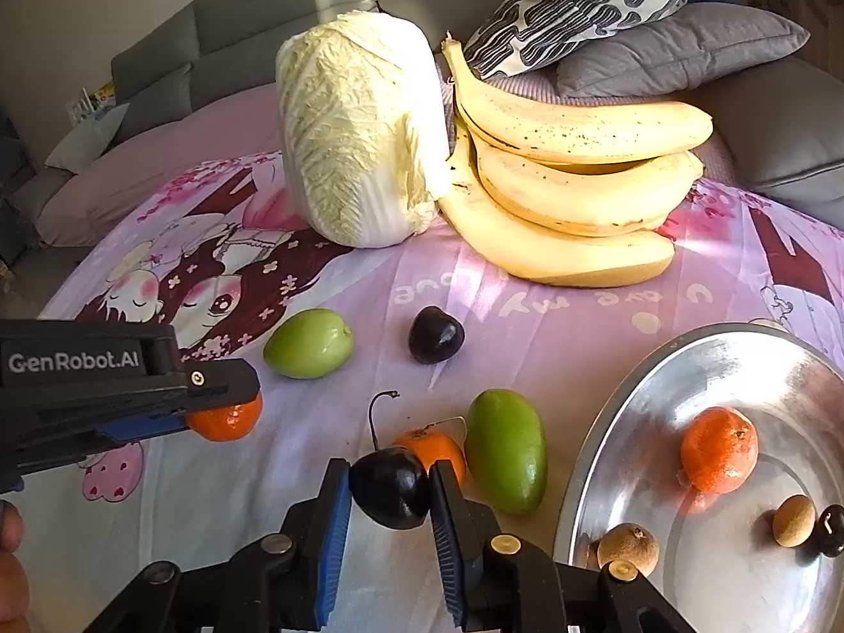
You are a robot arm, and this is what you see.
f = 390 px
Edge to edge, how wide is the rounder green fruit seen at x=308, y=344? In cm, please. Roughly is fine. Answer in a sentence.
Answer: The span of the rounder green fruit seen at x=308, y=344 from edge to edge is 5 centimetres.
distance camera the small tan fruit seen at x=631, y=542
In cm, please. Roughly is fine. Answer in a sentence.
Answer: The small tan fruit seen at x=631, y=542 has a depth from the camera of 12 centimetres.
